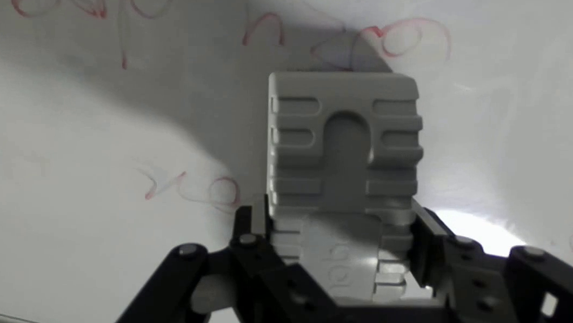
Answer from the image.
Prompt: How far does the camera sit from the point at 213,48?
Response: It's roughly 183mm from the lens.

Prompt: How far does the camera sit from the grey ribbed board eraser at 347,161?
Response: It's roughly 144mm from the lens.

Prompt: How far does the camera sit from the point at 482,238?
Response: It's roughly 208mm from the lens.

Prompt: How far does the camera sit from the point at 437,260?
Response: It's roughly 131mm from the lens.

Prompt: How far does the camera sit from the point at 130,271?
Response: It's roughly 226mm from the lens.

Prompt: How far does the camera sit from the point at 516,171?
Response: It's roughly 196mm from the lens.

